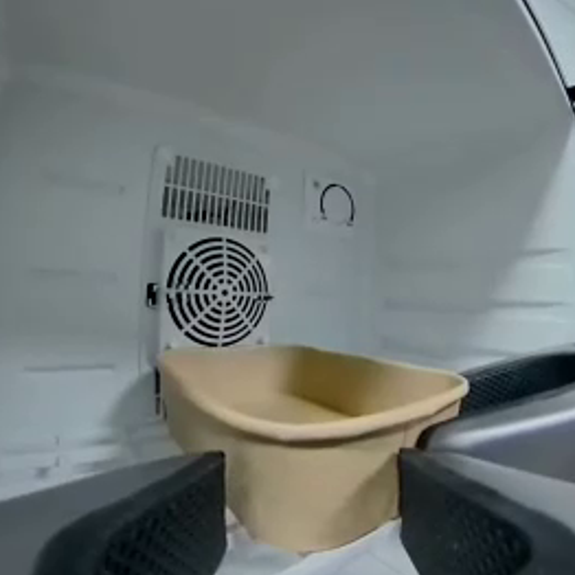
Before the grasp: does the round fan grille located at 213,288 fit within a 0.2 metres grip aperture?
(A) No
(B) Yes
B
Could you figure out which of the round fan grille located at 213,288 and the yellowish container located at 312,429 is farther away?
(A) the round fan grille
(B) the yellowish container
A
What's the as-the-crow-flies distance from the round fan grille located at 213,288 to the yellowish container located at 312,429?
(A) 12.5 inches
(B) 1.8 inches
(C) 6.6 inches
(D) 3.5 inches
C
